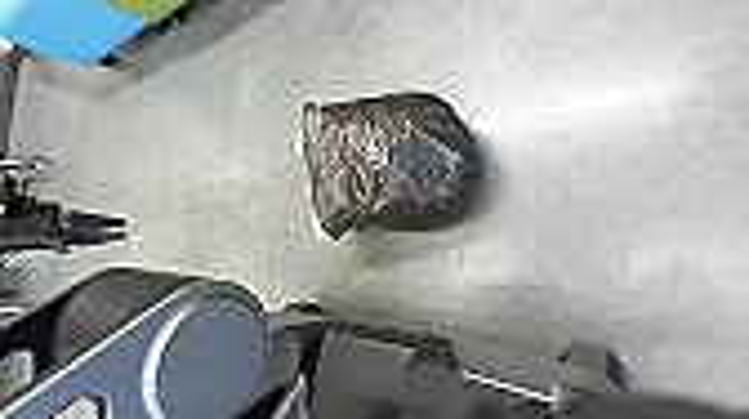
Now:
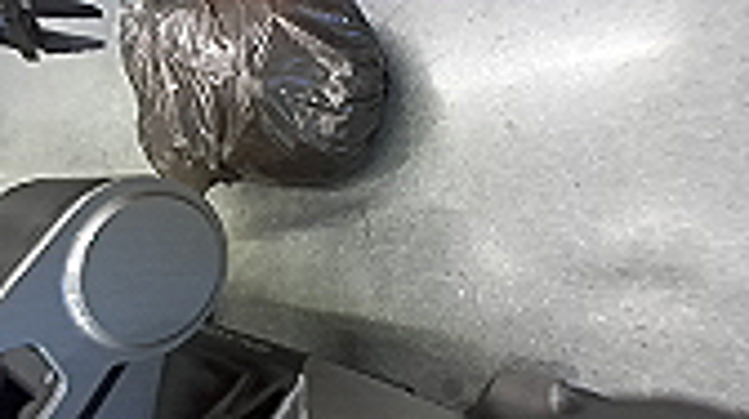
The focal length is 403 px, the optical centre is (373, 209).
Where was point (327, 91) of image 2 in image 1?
[447, 172]
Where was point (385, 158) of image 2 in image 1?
[474, 211]
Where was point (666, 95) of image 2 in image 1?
[663, 174]
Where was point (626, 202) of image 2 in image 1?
[643, 240]
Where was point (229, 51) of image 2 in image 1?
[384, 149]
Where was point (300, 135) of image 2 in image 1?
[427, 200]
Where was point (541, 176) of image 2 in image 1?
[586, 223]
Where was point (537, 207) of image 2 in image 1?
[584, 243]
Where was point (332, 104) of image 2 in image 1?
[449, 180]
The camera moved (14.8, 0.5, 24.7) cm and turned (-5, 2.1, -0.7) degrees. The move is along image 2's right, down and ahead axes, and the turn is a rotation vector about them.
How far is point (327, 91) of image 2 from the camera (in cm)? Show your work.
Same point in image 1: (447, 172)
Lens distortion: small
With the camera's turn undone = (447, 172) rotated by (5, -2.1, 0.7) degrees = (433, 137)
Disparity in x = 433 - 327 = 106 px
Pixels from centre = 433 - 373 = 60 px
Depth = (focal length × move right - pixels from centre × move ahead) / disparity = (403 × 14.8 - 60 × 24.7) / 106 = (5964.4 - 1482) / 106 = 4482.4 / 106 = 42.3 cm
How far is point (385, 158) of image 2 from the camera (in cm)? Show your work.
Same point in image 1: (474, 211)
Lens distortion: small
With the camera's turn undone = (474, 211) rotated by (5, -2.1, 0.7) degrees = (459, 177)
Disparity in x = 459 - 385 = 74 px
Pixels from centre = 459 - 373 = 86 px
Depth = (focal length × move right - pixels from centre × move ahead) / disparity = (403 × 14.8 - 86 × 24.7) / 74 = (5964.4 - 2124.2) / 74 = 3840.2 / 74 = 51.9 cm
